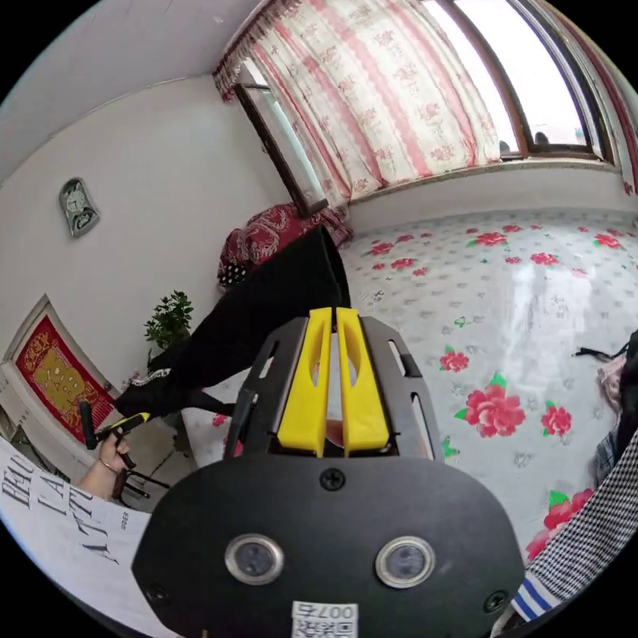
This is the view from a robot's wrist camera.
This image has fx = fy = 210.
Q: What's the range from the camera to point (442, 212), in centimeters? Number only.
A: 149.8
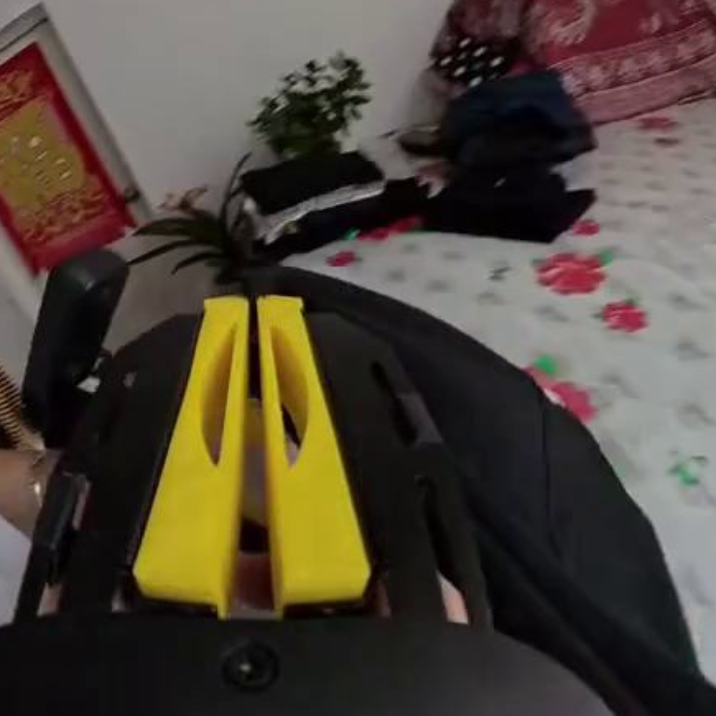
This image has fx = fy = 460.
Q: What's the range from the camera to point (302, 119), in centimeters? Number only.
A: 148.7
